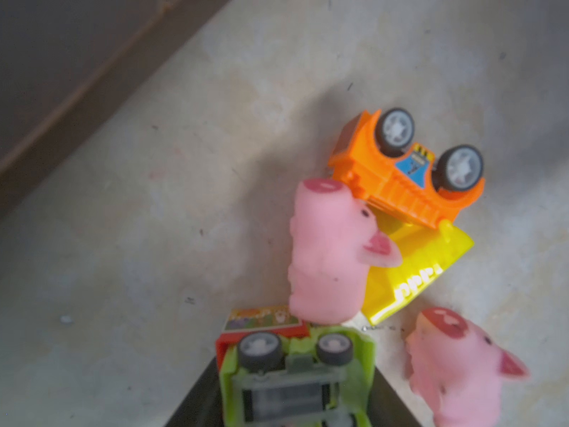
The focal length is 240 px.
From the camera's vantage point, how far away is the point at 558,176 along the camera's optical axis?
0.11 m

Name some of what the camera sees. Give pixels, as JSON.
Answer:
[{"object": "upturned green truck", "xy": [296, 369]}]

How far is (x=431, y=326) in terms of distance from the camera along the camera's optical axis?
89 millimetres

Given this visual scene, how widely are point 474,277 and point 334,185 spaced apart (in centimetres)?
8.6

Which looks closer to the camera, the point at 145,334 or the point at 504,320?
the point at 145,334

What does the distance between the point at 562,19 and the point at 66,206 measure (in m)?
0.20

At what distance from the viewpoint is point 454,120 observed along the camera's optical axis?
0.10 metres

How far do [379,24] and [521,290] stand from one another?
0.12 metres

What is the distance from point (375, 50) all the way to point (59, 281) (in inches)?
5.38

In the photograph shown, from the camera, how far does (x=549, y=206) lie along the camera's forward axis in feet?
0.35

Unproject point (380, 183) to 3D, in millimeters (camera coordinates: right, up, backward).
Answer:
(27, 8, -68)

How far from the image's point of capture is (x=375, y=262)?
6.4cm

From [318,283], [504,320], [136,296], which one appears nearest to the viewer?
[318,283]

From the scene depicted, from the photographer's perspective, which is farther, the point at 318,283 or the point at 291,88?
the point at 291,88

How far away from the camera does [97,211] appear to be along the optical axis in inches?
3.20

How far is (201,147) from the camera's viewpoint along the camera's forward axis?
8.4cm

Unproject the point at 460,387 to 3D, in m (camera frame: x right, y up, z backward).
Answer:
(0.060, -0.056, -0.081)

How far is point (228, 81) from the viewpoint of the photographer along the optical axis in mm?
84
